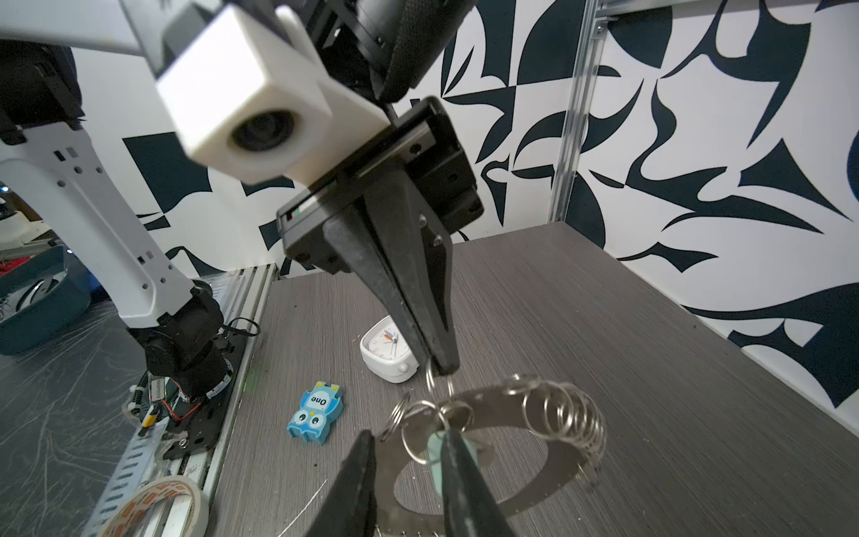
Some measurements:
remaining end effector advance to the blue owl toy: 19.2 cm
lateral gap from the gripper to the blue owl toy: 12.2 cm to the left
